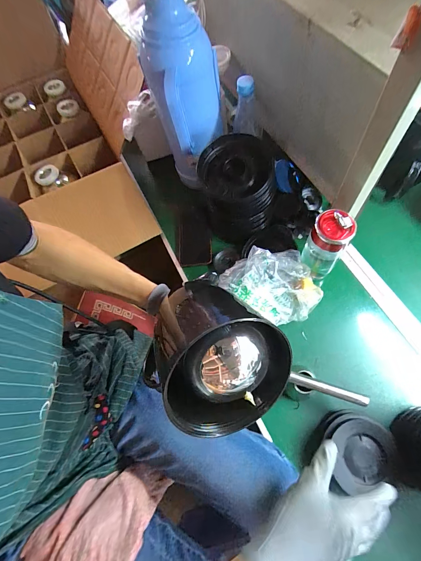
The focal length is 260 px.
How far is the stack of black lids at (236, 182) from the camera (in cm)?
54.6
